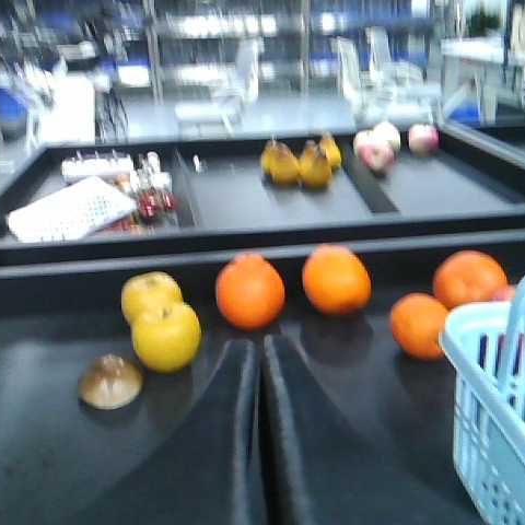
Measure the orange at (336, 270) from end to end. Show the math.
Actual size ≈ 9.8 cm
Edge pixels: (336, 245), (336, 315)
Size in the image = 315 - 245 = 70 px
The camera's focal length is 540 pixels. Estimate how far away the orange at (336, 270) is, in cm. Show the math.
Distance = focal length · actual size / size in the image = 540 · 9.8 / 70 = 75.6 cm
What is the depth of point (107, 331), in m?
0.737
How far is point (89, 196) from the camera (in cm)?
113.3
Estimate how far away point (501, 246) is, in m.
0.853
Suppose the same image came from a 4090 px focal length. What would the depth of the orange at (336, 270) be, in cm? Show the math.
Distance = focal length · actual size / size in the image = 4090 · 9.8 / 70 = 572.6 cm
